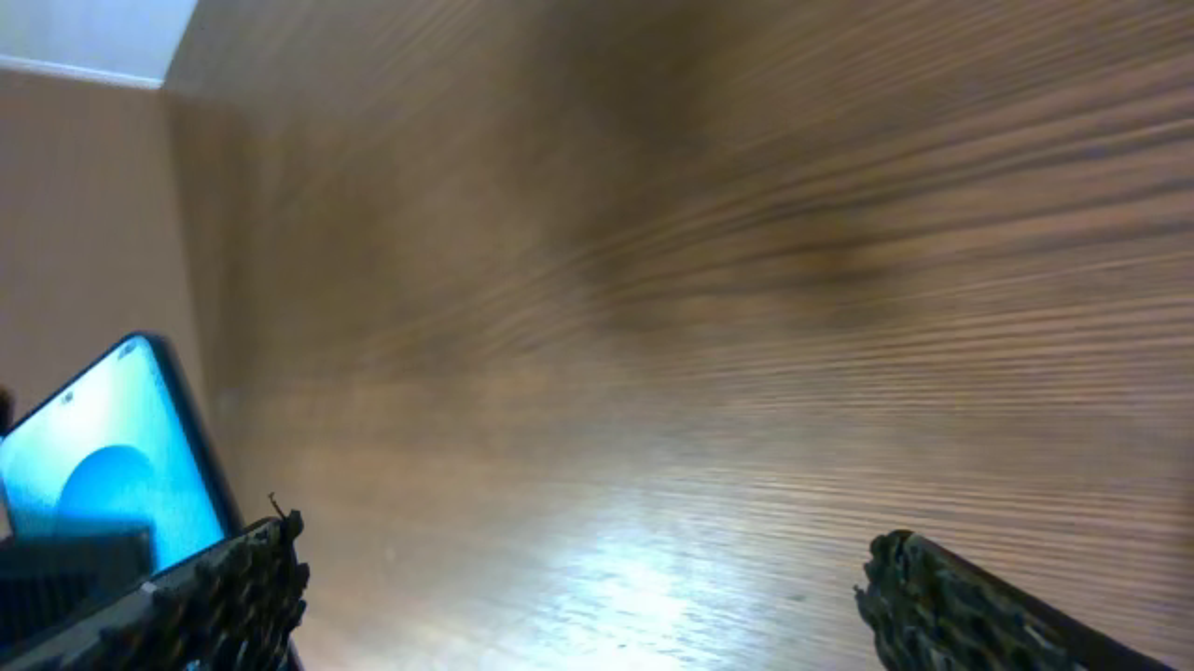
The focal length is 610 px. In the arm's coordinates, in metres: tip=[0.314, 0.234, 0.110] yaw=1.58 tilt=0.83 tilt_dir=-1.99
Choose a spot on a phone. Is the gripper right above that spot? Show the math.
Phone: at (109, 472)
Spot straight below the gripper: (879, 421)
Gap right in the image ~ -0.172 m
Gap up in the image ~ -0.019 m
Image right, in the arm's axes = (cos(yaw), sin(yaw)) = (cos(1.58), sin(1.58)) = (-0.009, 1.000)
Image up, in the arm's axes = (-sin(yaw), cos(yaw)) = (-1.000, -0.009)
Move = gap right * image right + gap up * image up = -0.172 * (-0.009, 1.000) + (-0.019) * (-1.000, -0.009) = (0.021, -0.172) m
Target = tip + move = (0.314, 0.234) + (0.021, -0.172) = (0.335, 0.062) m
Length of the move = sqrt(0.021**2 + (-0.172)**2) = 0.173 m
Lined up (within 0.02 m)? 0.173 >= 0.02, so no
